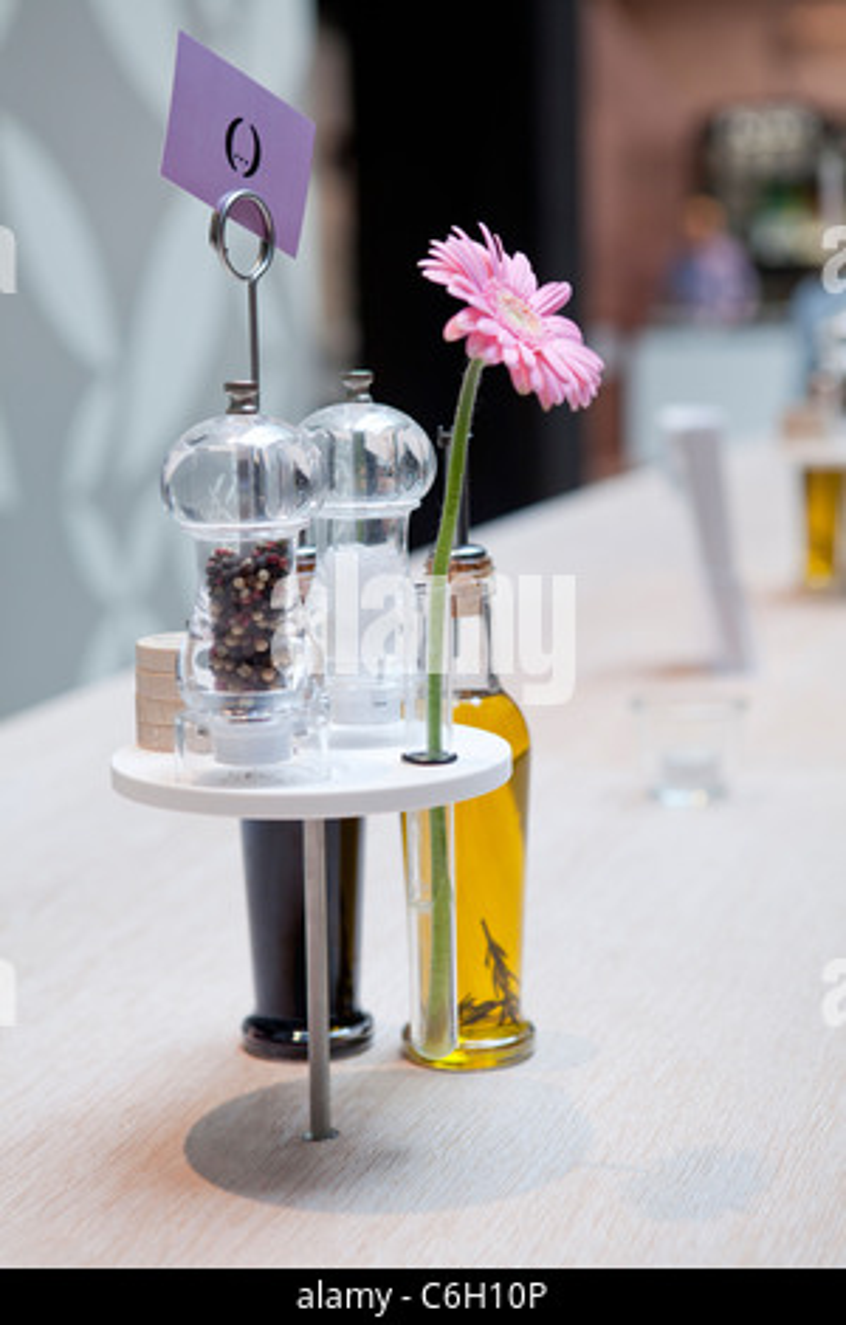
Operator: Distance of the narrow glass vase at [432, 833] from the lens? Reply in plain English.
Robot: The camera is separated from the narrow glass vase at [432, 833] by 108.7 centimeters.
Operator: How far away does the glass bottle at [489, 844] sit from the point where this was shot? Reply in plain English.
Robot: The z-distance from the camera to the glass bottle at [489, 844] is 113.2 centimeters.
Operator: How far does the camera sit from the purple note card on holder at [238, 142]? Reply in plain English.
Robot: The purple note card on holder at [238, 142] lies at roughly 105.3 centimeters from the camera.
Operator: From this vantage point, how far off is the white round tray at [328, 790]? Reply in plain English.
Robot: The white round tray at [328, 790] is at a depth of 99.6 centimeters.
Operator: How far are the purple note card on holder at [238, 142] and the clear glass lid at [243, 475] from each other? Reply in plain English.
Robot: The Euclidean distance from the purple note card on holder at [238, 142] to the clear glass lid at [243, 475] measures 13.4 centimeters.
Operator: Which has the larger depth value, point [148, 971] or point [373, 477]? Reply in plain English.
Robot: Depth comparison of point [148, 971] and point [373, 477]: the farther is point [148, 971].
